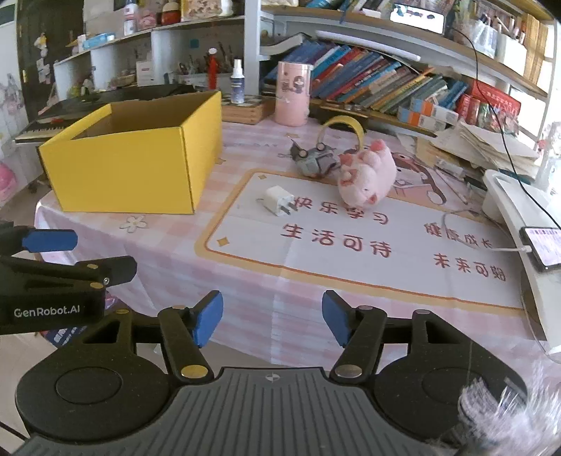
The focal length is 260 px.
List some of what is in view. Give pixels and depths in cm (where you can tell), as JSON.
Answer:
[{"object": "yellow box", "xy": [140, 165], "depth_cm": 27.1}, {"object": "white charger", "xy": [277, 201], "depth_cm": 31.5}, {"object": "phone", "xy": [543, 247]}]

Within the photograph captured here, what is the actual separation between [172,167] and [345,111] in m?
0.475

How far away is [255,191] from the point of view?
1.212ft

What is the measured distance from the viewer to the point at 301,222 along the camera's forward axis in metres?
0.320

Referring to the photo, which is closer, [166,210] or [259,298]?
[259,298]

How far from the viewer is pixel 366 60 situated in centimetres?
59.4

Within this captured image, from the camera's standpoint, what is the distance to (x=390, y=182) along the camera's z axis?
33.0cm

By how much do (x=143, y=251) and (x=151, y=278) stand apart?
47 mm

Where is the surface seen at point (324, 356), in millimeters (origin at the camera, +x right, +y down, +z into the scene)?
(62, 141, 275)

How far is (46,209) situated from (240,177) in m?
0.352

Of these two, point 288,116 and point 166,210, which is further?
point 288,116

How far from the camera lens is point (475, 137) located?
1.485ft

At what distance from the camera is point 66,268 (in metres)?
0.100

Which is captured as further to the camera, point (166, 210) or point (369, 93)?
point (369, 93)

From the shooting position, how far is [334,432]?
0.124 feet

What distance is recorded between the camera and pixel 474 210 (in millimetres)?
373

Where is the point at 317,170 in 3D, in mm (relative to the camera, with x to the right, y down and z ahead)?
(71, -96, 386)

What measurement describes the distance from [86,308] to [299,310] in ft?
0.645
